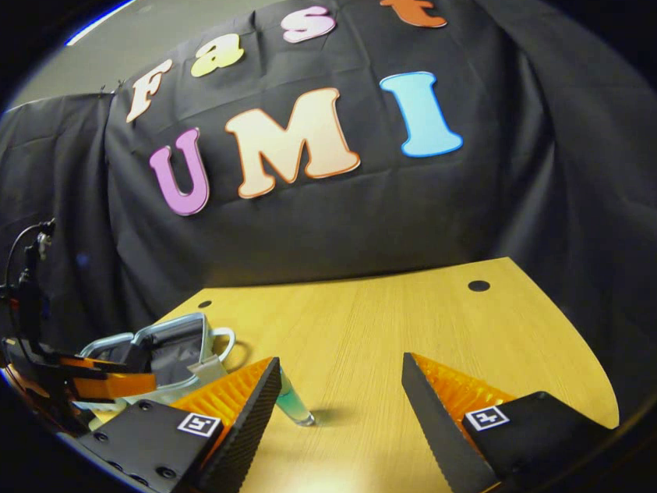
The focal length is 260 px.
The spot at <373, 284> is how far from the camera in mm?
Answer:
approx. 680 millimetres
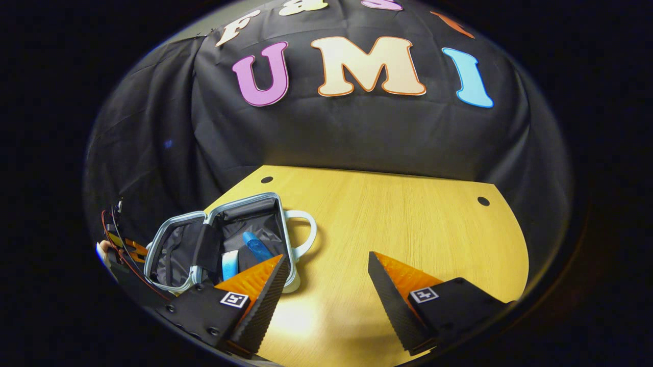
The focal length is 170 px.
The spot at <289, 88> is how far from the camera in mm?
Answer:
approx. 500 millimetres
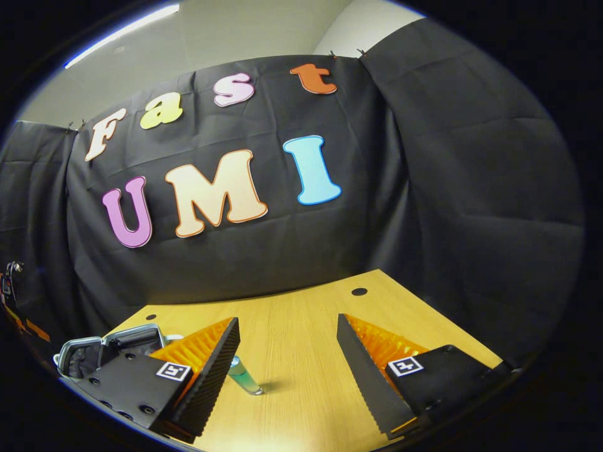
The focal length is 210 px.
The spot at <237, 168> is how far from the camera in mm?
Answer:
approx. 706 millimetres
